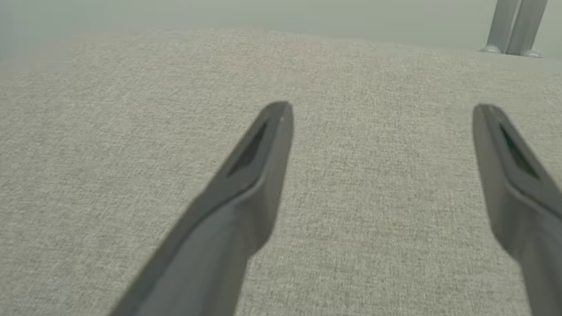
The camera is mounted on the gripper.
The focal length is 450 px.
(1) Which one is closer to the lens, the point at (460, 35) or the point at (272, 90), in this image? Answer in a sentence.
Solution: The point at (272, 90) is in front.
(2) Is the point at (122, 73) nearer than 600 millimeters to the camera or not? Return a boolean.
Solution: true
(3) Give the depth of the point at (328, 299) relative to the camera. Tell me briefly.
Solution: Estimated at 210 millimeters.
(4) What is the depth value of the point at (357, 76)? Tell me briefly.
Solution: Estimated at 352 millimeters.
